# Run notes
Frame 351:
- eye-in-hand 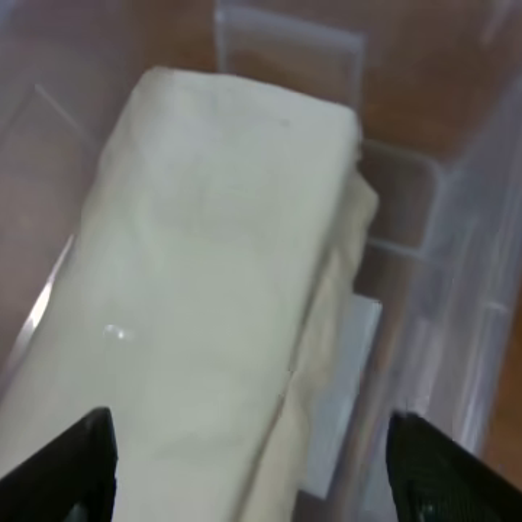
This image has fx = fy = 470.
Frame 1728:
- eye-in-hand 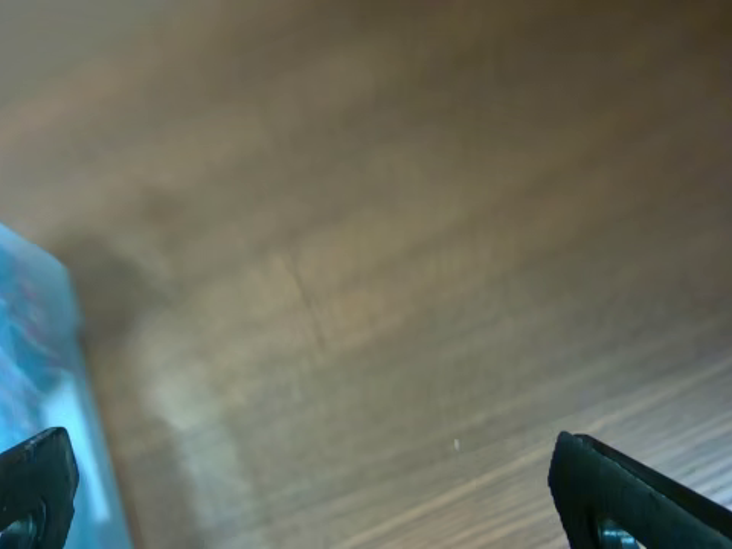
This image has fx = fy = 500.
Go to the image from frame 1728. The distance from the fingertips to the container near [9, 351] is 32.3 centimetres.
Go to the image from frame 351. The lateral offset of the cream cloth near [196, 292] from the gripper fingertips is 3.7 centimetres left.
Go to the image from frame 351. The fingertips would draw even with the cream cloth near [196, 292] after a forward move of 15.2 centimetres.
